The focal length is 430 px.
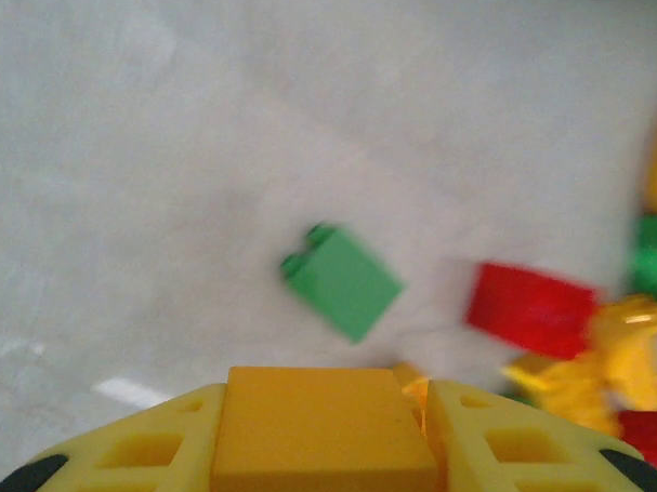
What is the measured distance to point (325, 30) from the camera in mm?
172

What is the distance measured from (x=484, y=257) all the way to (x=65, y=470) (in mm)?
179

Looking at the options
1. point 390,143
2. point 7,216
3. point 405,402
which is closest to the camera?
point 405,402

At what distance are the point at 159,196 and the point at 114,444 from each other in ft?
0.371

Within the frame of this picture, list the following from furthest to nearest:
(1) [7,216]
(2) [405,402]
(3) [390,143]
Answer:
(3) [390,143], (1) [7,216], (2) [405,402]

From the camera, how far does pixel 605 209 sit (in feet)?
0.696

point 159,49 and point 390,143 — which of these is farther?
point 390,143

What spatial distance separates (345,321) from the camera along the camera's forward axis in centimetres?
16.6

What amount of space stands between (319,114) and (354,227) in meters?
0.049

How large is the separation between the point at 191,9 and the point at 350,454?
16.3 cm

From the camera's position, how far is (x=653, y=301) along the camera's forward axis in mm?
205

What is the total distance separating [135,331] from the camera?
0.162m

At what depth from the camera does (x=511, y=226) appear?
0.655 feet

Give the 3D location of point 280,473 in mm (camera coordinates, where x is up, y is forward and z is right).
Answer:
(-35, 65, -7)

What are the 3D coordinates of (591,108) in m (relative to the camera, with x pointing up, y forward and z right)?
(0.067, 0.206, 0.128)

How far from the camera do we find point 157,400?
16.6cm

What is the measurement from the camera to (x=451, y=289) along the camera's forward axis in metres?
0.194

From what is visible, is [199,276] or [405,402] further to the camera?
[199,276]

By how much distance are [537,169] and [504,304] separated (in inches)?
2.81

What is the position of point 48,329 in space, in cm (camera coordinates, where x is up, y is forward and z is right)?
(-3.1, 15.5, -10.3)

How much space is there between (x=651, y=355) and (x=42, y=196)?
255 mm

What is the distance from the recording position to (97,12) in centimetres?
15.2

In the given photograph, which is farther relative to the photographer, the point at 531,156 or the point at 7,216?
the point at 531,156
